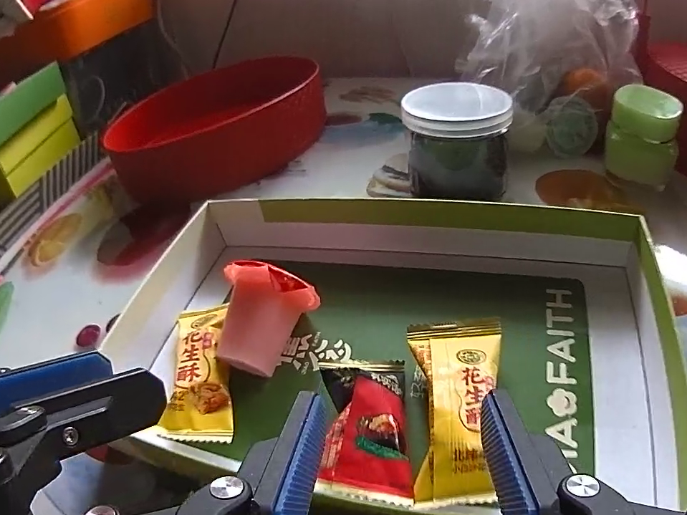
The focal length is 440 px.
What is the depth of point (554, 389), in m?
0.173
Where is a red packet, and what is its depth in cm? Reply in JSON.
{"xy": [366, 443], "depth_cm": 14.5}
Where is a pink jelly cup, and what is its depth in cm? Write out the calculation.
Location: (266, 303)
Edge pixels: (231, 366), (280, 268)
Span in the image = sqrt((280 - 231)^2 + (366 - 268)^2) = 110 px
Physical span: about 4.7 cm
Depth = focal length * physical span / span in the image = 440 * 4.7 / 110 = 18.8 cm
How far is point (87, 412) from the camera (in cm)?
9.6
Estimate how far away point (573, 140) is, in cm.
30.4
